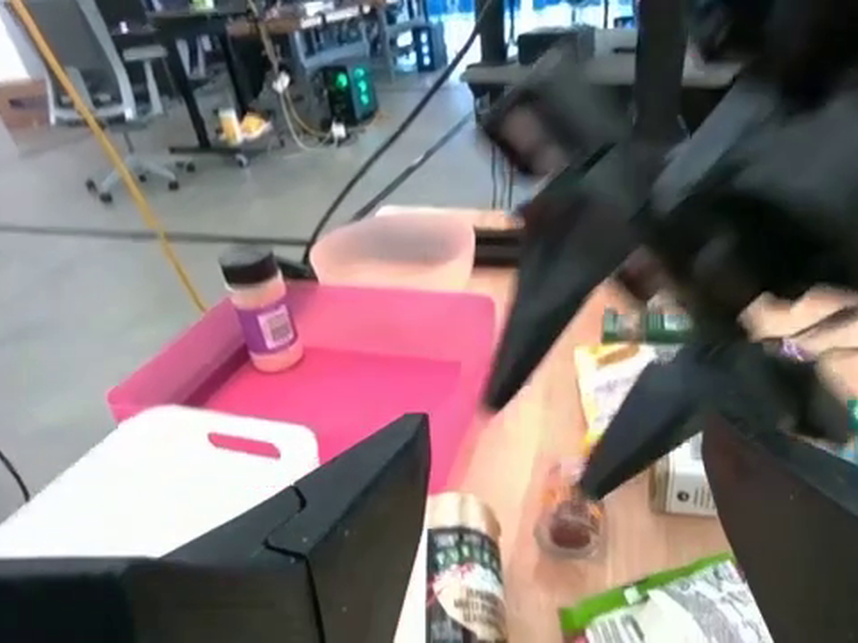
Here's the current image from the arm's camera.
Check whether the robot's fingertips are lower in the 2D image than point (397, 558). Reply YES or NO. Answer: NO.
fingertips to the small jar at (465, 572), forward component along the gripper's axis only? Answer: Projected onto the approach axis, the distance from the fingertips to the small jar at (465, 572) comes to 13.3 centimetres.
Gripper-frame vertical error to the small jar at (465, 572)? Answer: In gripper coordinates, the vertical correction needed to align with the small jar at (465, 572) is 15.9 centimetres down.
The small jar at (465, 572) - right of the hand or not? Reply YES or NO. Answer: NO.
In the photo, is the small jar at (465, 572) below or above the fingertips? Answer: In the photo, the small jar at (465, 572) is below the fingertips.
